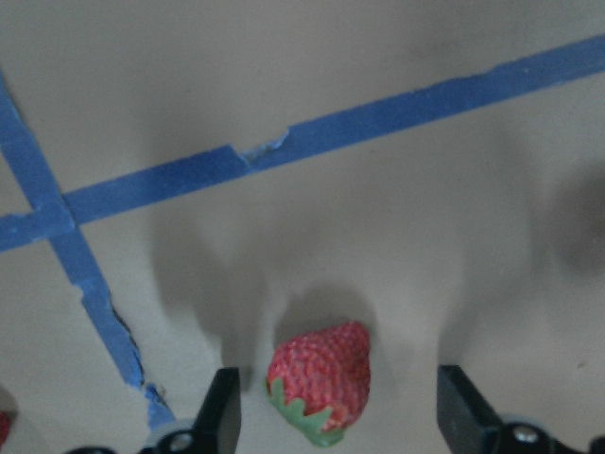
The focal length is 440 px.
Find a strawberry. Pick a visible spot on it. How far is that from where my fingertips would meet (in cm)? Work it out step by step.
Where the fingertips would meet: pixel (337, 386), depth ~ 16.0 cm
Strawberry: pixel (318, 375), depth ~ 12.5 cm
Forward = object depth - fingertip depth = 12.5 - 16.0 = -3.5 cm
Right of the fingertips ~ -0.8 cm
Down from the fingertips ~ -1.6 cm
Total distance = sqrt(forward**2 + right**2 + down**2) = sqrt((-3.5)**2 + (-0.8)**2 + (-1.6)**2) = 3.9 cm
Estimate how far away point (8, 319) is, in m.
0.135
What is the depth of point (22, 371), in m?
0.142
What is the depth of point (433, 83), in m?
0.120
